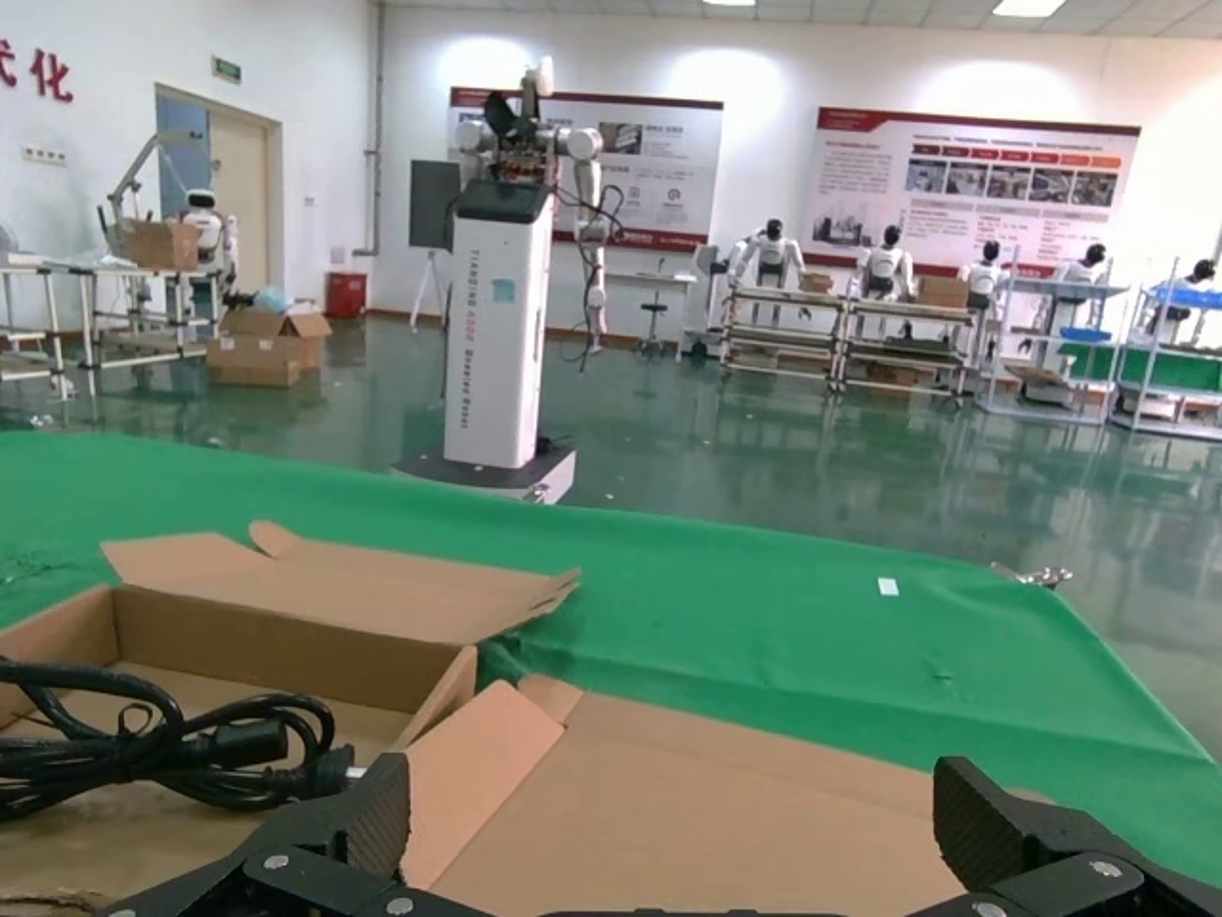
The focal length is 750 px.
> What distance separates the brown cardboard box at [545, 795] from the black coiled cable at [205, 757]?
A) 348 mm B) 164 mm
B) 164 mm
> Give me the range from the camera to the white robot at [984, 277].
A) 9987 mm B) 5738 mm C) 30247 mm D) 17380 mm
B) 5738 mm
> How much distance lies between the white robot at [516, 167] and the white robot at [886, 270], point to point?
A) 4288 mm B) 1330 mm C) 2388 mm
A) 4288 mm
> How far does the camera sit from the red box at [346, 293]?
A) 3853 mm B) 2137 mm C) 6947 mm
C) 6947 mm
